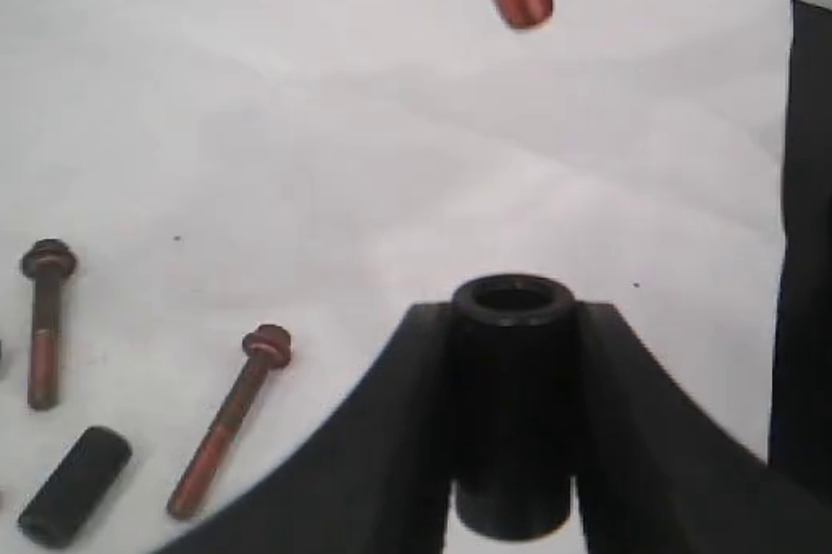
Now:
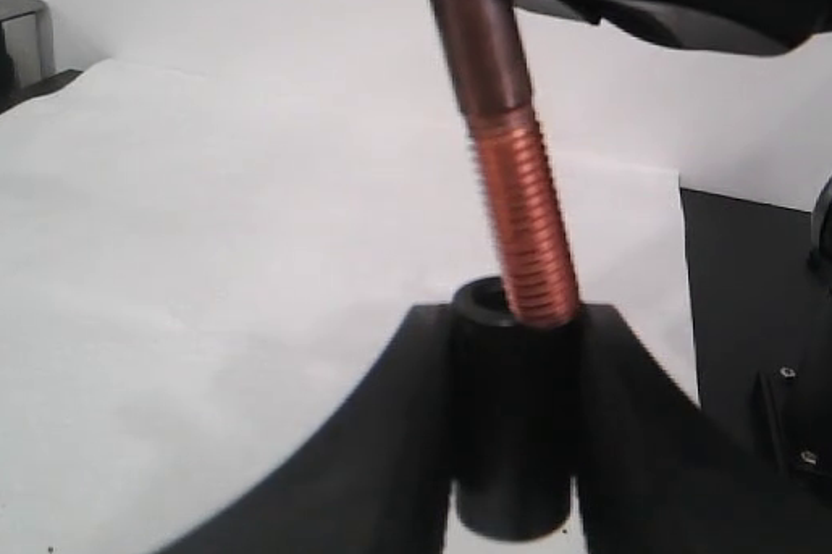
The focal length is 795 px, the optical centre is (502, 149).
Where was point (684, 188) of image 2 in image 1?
[797, 0]
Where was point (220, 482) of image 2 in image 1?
[328, 201]
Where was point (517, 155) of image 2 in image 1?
moved
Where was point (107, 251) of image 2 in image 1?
out of view
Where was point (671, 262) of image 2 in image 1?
[771, 68]
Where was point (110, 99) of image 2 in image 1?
out of view
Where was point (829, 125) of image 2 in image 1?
out of view
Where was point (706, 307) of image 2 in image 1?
[802, 114]
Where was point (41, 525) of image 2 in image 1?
[172, 215]
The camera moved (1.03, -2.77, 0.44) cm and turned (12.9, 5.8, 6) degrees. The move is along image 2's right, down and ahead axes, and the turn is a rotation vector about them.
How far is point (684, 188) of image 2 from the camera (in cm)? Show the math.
Match in image 1: (797, 0)
Lens distortion: small
Corrected for the turn = (797, 0) rotated by (-12.9, -5.8, -6) degrees = (696, 158)
Shift in y = 158 - 188 = -30 px
Pixels from centre = 158 - 149 = 9 px
Depth = (focal length * move down - pixels from centre * move ahead) / shift = (795 * (-2.77) - 9 * 0.44) / (-30) = (-2202.15 - 3.96) / (-30) = -2206.11 / (-30) = 73.5 cm
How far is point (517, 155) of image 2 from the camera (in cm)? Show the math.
Match in image 1: it moved, so can't triangulate
Estimated depth ~ 9.7 cm
